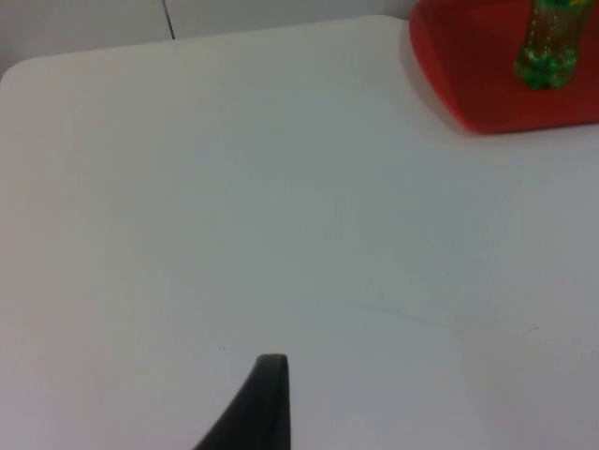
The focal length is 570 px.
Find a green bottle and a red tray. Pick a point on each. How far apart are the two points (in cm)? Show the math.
Green bottle: at (546, 63), depth ~ 59.3 cm
Red tray: at (466, 41), depth ~ 68.8 cm
Gap across the image ~ 7.7 cm
Depth gap = 68.8 - 59.3 = 9.5 cm
Distance = sqrt(gap across the image**2 + depth gap**2) = sqrt(7.7**2 + 9.5**2) = 12.2 cm
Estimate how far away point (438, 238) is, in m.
0.505
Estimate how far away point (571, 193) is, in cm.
52.8
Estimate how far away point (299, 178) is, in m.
0.564
